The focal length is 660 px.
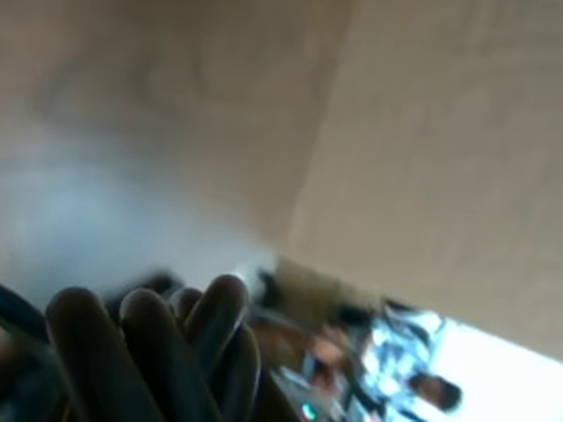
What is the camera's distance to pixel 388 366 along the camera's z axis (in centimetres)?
455.8

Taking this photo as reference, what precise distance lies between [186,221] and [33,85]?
11.03 inches

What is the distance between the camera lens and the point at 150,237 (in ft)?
1.755

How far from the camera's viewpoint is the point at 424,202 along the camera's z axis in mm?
885

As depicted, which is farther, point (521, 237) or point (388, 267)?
point (388, 267)

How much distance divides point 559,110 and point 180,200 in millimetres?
489

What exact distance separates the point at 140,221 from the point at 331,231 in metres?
0.462

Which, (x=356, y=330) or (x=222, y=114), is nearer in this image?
(x=222, y=114)

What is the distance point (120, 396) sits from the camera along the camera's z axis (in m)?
0.072

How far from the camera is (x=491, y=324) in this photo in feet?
2.952

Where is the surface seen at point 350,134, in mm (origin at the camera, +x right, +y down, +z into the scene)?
(87, -103, 894)

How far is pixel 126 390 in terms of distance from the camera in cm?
7.3

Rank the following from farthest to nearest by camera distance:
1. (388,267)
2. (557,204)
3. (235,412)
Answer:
(388,267) → (557,204) → (235,412)

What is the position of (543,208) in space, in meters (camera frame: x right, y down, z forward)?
(0.309, -0.005, 0.845)

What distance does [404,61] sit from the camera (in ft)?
2.792

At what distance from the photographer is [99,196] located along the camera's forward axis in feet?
1.433

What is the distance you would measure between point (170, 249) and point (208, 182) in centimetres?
7.2

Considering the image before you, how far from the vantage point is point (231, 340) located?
3.70 inches

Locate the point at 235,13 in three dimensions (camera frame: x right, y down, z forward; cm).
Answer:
(-3.9, -16.2, 52.9)

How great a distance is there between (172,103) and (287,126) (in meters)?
0.296

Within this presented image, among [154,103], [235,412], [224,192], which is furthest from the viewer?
[224,192]

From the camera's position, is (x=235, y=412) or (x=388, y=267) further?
(x=388, y=267)

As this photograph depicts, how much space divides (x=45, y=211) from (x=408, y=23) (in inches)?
23.35
